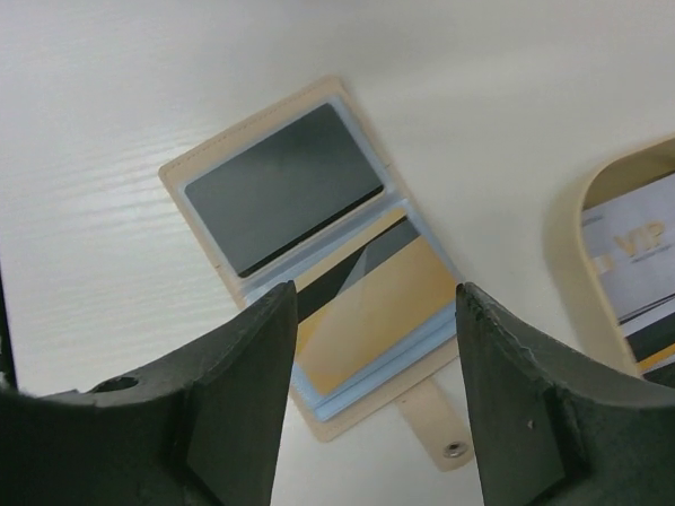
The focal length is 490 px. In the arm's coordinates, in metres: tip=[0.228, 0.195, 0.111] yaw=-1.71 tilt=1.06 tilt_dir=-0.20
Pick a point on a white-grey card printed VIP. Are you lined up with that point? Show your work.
White-grey card printed VIP: pixel (663, 241)
Spot straight below the gripper: (358, 301)
Offset right in the image ≈ 0.150 m
Offset up in the image ≈ 0.029 m
Image right, in the arm's axes = (cos(yaw), sin(yaw)) = (cos(-1.71), sin(-1.71)) = (-0.139, -0.990)
Image up, in the arm's axes = (-sin(yaw), cos(yaw)) = (0.990, -0.139)
Move = offset right × image right + offset up × image up = 0.150 × (-0.139, -0.990) + 0.029 × (0.990, -0.139) = (0.008, -0.153) m
New position = tip + move = (0.228, 0.195) + (0.008, -0.153) = (0.236, 0.042) m
Distance to move = √(0.008² + (-0.153)²) = 0.153 m
Lined up (within 0.02 m)? 0.153 ≥ 0.02, so no
